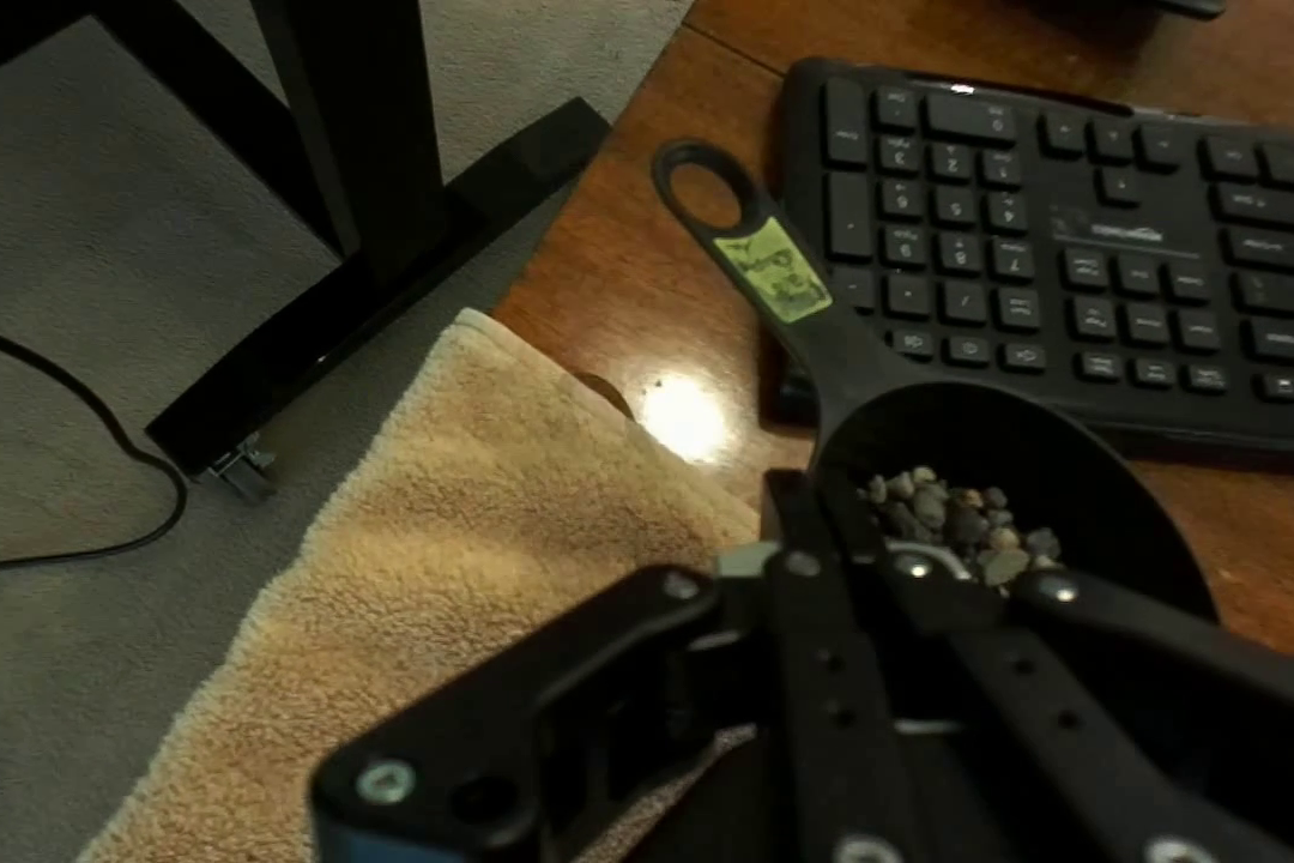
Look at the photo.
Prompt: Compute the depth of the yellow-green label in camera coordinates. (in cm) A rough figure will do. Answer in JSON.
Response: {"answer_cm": 18}

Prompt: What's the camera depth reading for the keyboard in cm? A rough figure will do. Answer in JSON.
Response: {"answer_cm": 30}

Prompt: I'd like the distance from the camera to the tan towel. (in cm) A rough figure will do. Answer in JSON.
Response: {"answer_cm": 26}

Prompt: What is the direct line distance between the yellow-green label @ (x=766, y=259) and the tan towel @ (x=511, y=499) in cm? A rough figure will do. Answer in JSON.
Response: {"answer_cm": 11}

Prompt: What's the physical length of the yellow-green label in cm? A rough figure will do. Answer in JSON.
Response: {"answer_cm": 2}

